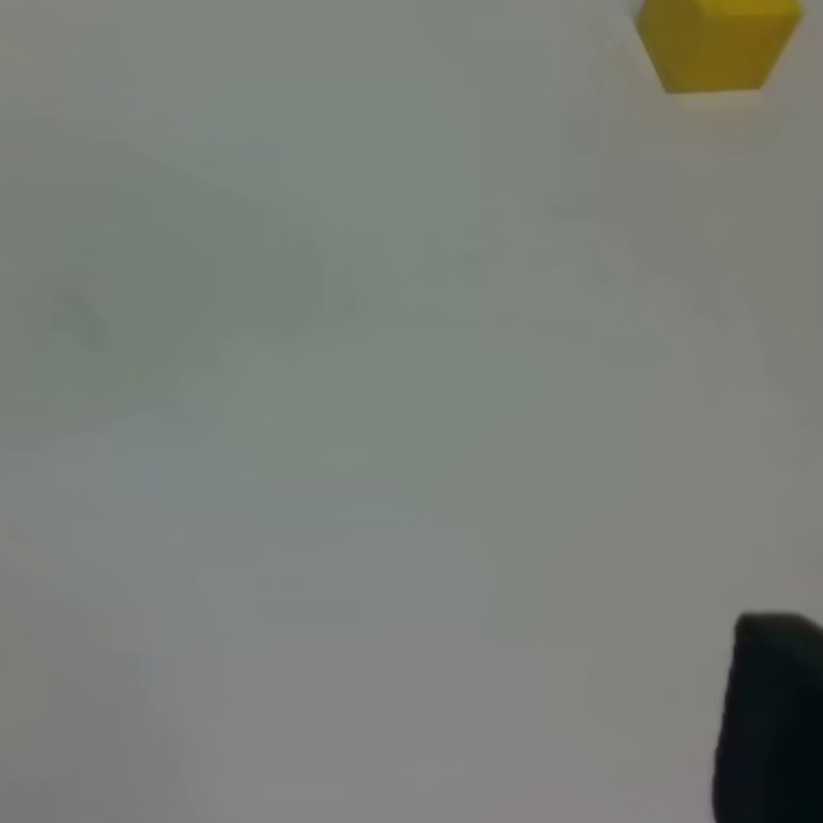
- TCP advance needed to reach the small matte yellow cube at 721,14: 0.382 meters
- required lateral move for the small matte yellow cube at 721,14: Right
